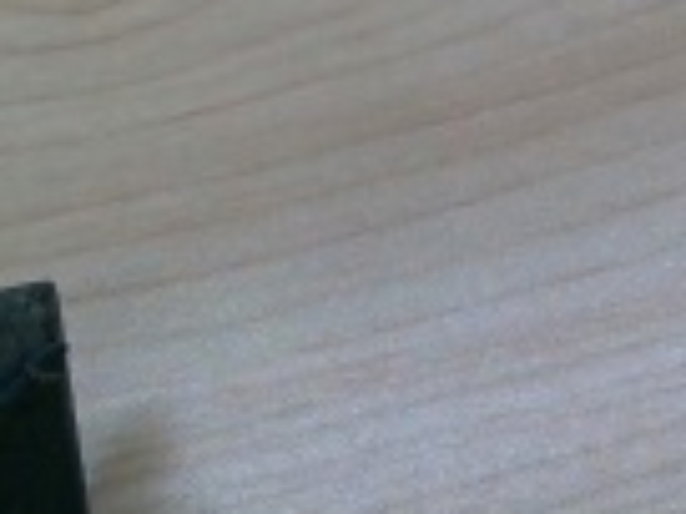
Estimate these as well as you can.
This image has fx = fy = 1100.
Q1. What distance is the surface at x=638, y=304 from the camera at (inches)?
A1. The surface at x=638, y=304 sits about 4.0 in away.

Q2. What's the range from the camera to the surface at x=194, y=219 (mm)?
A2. About 112 mm.

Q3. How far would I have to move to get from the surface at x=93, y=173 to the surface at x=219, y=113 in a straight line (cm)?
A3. Looks like 1.4 cm.

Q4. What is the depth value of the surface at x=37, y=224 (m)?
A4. I'd estimate 0.114 m.

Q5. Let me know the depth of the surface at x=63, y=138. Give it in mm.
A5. I'd estimate 118 mm.

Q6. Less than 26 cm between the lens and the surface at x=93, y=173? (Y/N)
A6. Y

